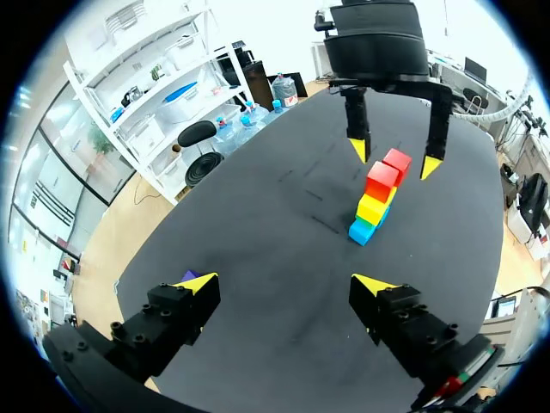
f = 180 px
**What's the camera depth reading for the point at (234, 70)?**
about 1284 mm

**Looking at this photo, what's the depth of the point at (375, 197)?**
about 189 mm

**How far away from the viewer does the point at (204, 208) sit?**
about 366 mm

**Is the point at (233, 119) at a shallower depth than the point at (301, 314)?**
nope

**Who is nearer to the camera, the point at (394, 132) or the point at (321, 79)?**
the point at (394, 132)

**In the actual world, the point at (204, 208) is how far from the point at (301, 314)?**
about 283 mm

